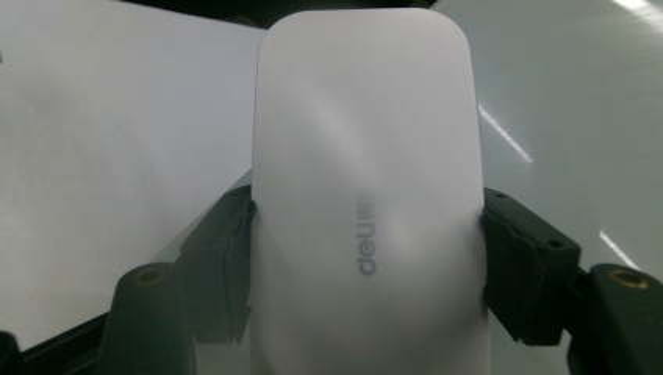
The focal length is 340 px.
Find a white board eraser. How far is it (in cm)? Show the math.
Position in the image: (369, 258)
Edges: (254, 192), (482, 192)
Apparent span = 482 - 254 = 228 px
Real span: about 5.9 cm
Depth = focal length * real span / apparent span = 340 * 5.9 / 228 = 8.8 cm
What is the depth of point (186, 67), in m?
0.349
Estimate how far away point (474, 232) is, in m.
0.086
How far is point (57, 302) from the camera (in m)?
0.179
